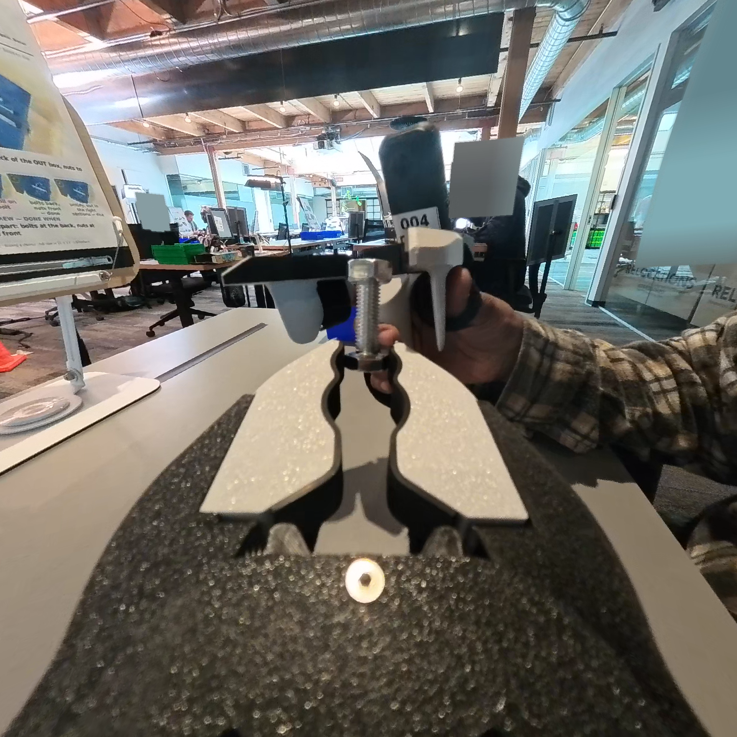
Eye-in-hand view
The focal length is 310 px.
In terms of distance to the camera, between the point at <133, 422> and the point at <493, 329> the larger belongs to the point at <133, 422>.
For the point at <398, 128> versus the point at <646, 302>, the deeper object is the point at <398, 128>.
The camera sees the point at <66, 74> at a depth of 3.83 metres.
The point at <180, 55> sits 3.44 metres from the camera.
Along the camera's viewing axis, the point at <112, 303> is 3.85 metres out.
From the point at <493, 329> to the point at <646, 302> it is 4.04 metres.
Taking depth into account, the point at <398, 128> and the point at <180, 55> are 2.57 metres apart.
